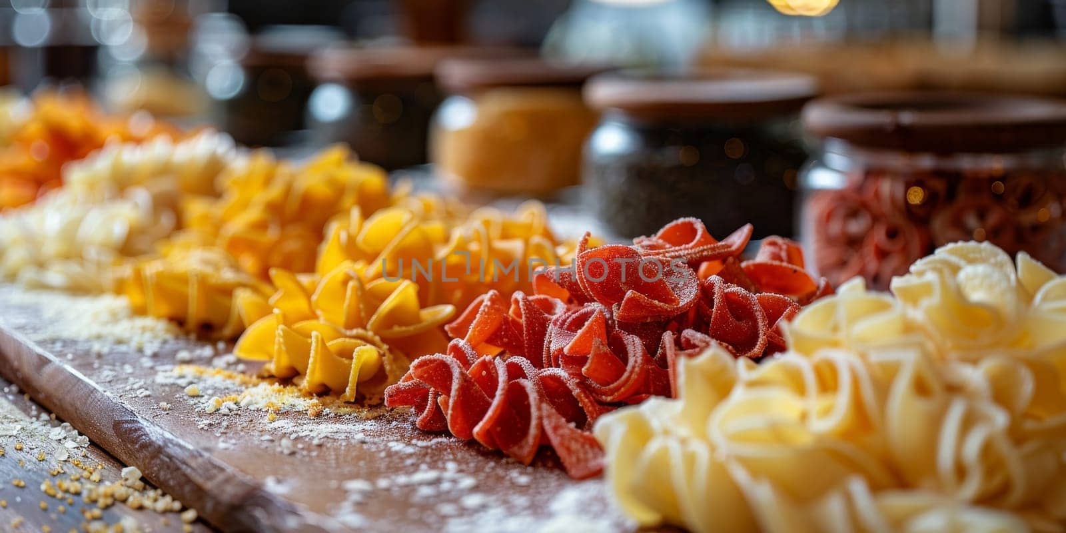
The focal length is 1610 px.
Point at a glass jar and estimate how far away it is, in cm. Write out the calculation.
Location: (696, 149)
Opposite edges: (585, 160), (799, 141)
Apparent span = √((799 - 585)² + (160 - 141)²) = 215 px
Real span ≈ 9.3 cm
Distance = focal length · real span / apparent span = 1610 · 9.3 / 215 = 69.6 cm
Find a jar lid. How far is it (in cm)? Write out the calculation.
Location: (703, 93)
Opposite edges: (585, 93), (815, 93)
Apparent span = 815 - 585 = 230 px
Real span ≈ 10.1 cm
Distance = focal length · real span / apparent span = 1610 · 10.1 / 230 = 70.7 cm
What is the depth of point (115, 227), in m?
0.733
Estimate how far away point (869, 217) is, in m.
0.616
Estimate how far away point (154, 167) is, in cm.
80.4
